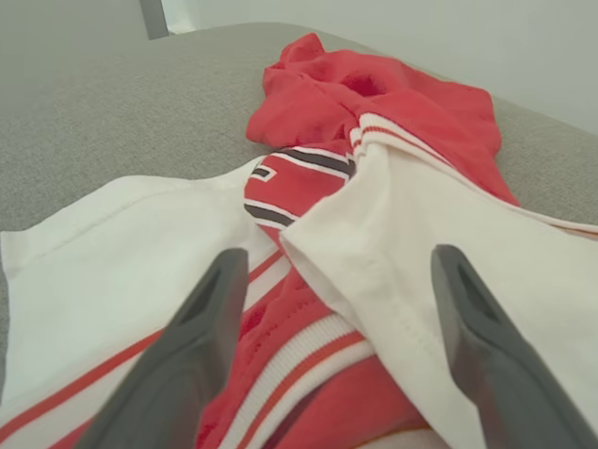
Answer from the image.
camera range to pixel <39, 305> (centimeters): 19.9
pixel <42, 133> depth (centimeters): 32.7
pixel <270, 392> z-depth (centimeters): 12.8
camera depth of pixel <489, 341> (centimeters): 7.6
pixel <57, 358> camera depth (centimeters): 17.5
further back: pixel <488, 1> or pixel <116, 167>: pixel <488, 1>
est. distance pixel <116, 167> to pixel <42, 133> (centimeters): 8.4
